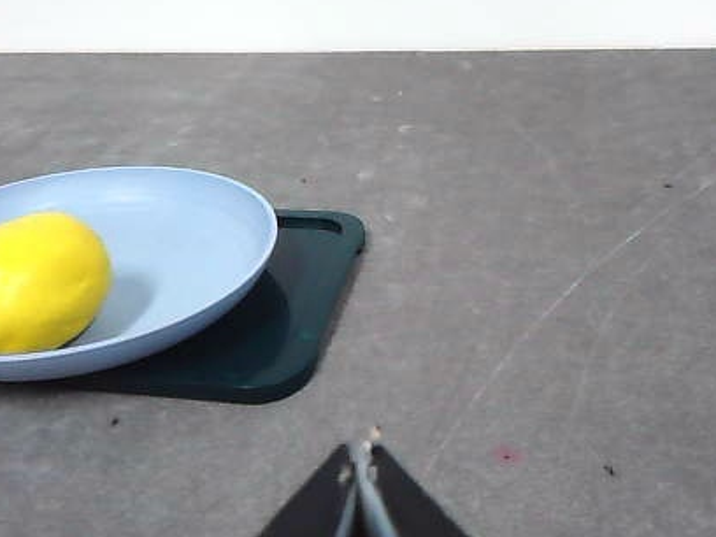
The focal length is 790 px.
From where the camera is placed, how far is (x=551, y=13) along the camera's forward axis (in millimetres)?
716

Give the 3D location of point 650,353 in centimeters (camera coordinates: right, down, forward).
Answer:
(12.7, 3.7, 34.2)

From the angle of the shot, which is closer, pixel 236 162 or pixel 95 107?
pixel 236 162

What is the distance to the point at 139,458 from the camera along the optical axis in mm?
306

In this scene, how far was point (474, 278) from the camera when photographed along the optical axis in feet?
1.32

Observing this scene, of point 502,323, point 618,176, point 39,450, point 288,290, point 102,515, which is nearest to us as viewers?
point 102,515

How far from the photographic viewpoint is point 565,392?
323 mm

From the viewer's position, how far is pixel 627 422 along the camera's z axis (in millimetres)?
306

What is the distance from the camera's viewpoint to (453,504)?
276 mm

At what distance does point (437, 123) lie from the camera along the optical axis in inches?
23.22

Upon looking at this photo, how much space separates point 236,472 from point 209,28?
57.5 centimetres

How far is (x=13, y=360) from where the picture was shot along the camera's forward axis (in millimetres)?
304

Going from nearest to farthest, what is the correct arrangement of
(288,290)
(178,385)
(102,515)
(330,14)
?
(102,515)
(178,385)
(288,290)
(330,14)

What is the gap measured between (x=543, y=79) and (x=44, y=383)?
0.47 meters

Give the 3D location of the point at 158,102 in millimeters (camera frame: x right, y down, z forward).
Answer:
(-164, -137, 664)

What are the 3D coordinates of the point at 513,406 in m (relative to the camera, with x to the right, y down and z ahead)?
(0.063, 0.056, 0.318)

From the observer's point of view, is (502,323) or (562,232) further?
(562,232)

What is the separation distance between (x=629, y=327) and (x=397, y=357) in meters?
0.11

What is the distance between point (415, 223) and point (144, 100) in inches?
12.55

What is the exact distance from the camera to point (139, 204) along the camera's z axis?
0.47 m

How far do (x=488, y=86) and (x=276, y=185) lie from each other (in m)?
0.23

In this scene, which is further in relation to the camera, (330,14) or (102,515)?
(330,14)

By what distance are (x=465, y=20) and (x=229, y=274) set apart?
1.445ft
